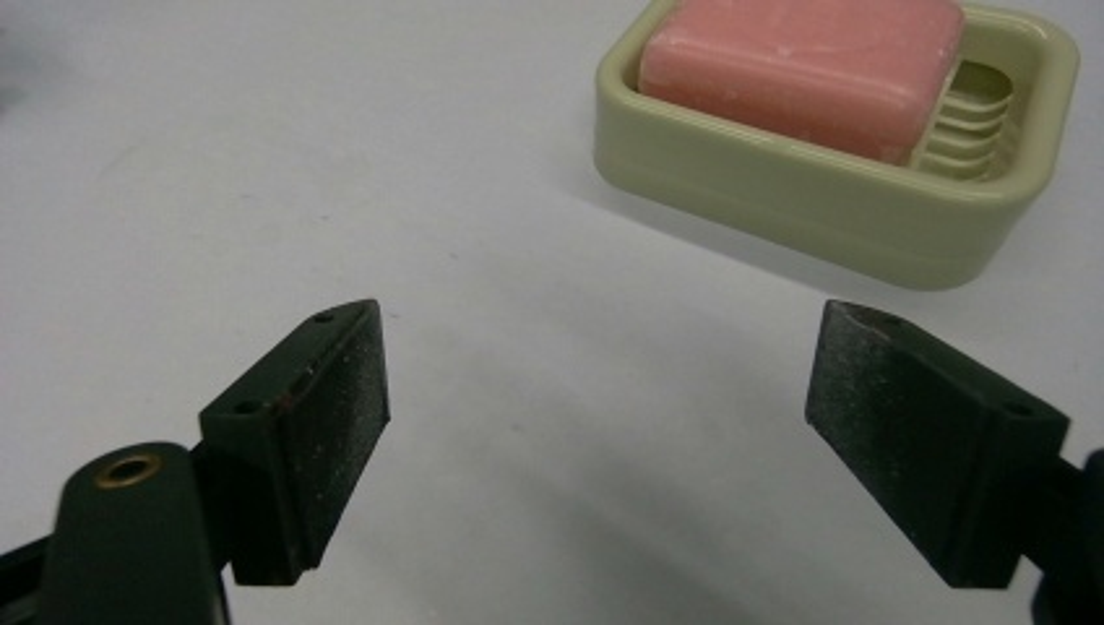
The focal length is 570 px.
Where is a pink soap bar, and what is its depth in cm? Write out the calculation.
Pixel: (803, 61)
Edges: (639, 82), (943, 82)
Span in the image = 943 - 639 = 304 px
True span ≈ 7.7 cm
Depth = focal length * true span / span in the image = 570 * 7.7 / 304 = 14.4 cm
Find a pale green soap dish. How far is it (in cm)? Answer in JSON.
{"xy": [834, 196], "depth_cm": 14.9}
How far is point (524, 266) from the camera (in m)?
0.178
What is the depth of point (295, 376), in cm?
7.1
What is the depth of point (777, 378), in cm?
14.8
